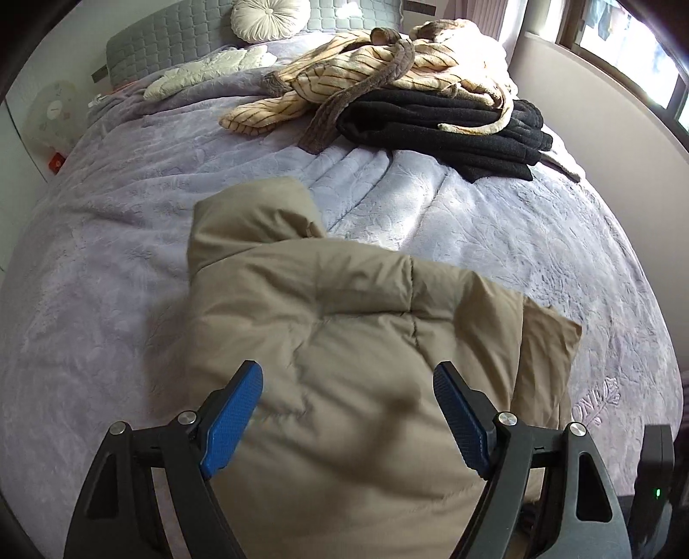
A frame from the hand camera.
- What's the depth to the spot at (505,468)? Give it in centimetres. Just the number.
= 5.0
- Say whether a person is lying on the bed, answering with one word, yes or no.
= No
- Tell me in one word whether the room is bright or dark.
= Bright
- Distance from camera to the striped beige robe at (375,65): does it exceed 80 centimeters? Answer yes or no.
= no
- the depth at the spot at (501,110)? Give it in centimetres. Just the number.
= 36.6
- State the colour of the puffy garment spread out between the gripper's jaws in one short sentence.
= The puffy garment is khaki.
